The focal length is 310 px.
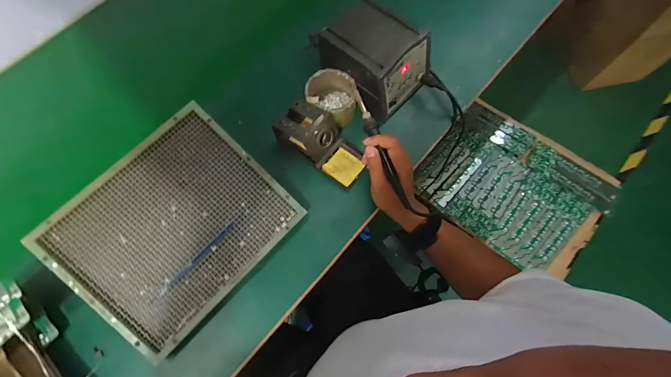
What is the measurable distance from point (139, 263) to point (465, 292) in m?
0.496

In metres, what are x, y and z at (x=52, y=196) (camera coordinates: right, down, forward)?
(-0.614, 0.018, 0.675)

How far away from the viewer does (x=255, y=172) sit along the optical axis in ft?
1.614

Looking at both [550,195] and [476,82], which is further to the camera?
[550,195]

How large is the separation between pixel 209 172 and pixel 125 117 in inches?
17.94

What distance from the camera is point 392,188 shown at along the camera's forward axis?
45.8cm

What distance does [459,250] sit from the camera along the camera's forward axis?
0.483 metres

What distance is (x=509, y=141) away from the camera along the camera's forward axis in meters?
0.990

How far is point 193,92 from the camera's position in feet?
2.668

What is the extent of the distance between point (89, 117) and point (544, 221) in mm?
1234

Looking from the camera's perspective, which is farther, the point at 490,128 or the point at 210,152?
the point at 490,128

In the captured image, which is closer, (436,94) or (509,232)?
(436,94)

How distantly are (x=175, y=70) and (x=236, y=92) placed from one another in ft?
0.515

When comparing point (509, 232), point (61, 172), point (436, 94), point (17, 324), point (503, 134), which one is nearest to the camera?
point (17, 324)

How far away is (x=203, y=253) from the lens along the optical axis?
1.534ft

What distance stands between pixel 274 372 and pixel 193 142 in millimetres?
462

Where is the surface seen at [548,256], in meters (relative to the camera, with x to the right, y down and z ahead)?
(0.617, 0.198, 0.903)

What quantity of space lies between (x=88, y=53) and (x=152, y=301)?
2.064ft

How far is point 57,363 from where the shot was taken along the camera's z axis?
0.448 metres

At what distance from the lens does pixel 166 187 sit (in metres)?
0.471

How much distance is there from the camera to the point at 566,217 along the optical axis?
0.915 metres

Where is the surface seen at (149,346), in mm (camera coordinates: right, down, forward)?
(-260, 220, 434)

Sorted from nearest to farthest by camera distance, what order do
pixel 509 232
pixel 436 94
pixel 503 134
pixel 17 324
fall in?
pixel 17 324, pixel 436 94, pixel 509 232, pixel 503 134
